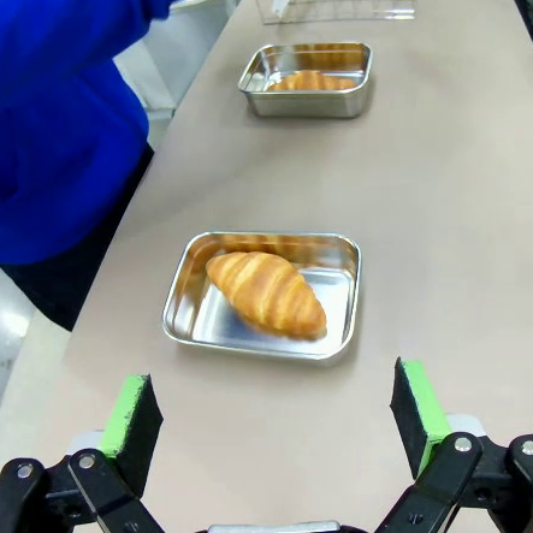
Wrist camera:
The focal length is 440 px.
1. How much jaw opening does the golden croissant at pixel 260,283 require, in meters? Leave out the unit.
0.072
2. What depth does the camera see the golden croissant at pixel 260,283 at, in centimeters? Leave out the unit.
42.3
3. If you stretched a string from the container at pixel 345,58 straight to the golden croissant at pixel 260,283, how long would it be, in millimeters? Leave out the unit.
398
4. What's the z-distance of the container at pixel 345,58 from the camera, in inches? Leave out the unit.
24.2
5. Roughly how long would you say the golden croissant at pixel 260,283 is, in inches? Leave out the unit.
4.5
